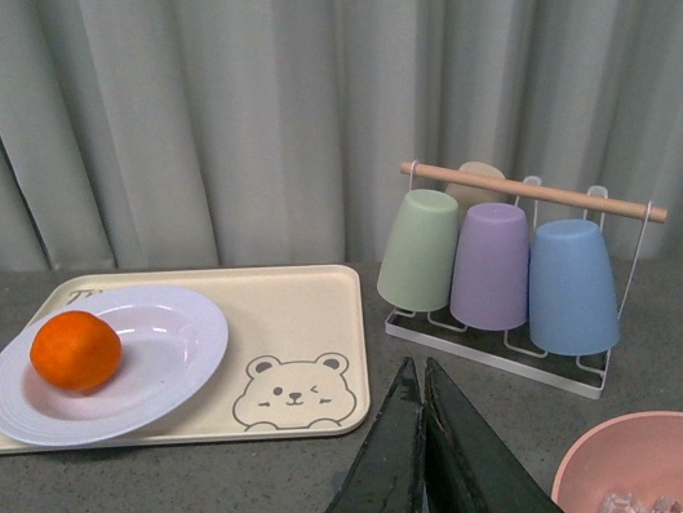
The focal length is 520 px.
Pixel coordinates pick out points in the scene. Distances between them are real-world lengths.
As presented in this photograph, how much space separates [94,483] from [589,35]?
68.2cm

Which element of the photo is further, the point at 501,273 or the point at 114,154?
the point at 114,154

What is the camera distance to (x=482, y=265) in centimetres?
47.2

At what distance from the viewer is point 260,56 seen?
572 mm

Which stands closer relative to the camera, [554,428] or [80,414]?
[554,428]

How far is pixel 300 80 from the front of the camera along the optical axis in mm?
590

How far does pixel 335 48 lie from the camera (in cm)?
58.7

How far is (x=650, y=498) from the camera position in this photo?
1.171 feet

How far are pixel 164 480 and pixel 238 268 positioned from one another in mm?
340

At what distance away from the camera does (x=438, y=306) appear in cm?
52.5

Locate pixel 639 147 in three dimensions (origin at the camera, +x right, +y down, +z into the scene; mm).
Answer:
(397, -145, 662)

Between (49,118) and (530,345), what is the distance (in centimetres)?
60.3

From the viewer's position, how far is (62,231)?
692mm

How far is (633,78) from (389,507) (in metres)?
0.719

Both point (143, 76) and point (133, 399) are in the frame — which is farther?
point (143, 76)

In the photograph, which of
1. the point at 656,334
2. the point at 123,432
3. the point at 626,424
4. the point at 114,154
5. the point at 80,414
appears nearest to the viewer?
the point at 626,424

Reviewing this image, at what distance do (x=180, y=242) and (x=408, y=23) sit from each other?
1.323ft

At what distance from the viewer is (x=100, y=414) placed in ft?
1.637

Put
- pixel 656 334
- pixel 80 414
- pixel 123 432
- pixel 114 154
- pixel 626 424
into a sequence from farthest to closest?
pixel 114 154, pixel 656 334, pixel 80 414, pixel 123 432, pixel 626 424

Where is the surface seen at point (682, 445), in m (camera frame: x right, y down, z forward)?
(0.237, 0.131, 0.345)

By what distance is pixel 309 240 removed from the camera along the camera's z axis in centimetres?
70.3

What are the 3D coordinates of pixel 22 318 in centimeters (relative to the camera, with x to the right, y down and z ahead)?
(-39.0, 7.6, 64.2)

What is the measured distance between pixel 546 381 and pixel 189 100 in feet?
1.689
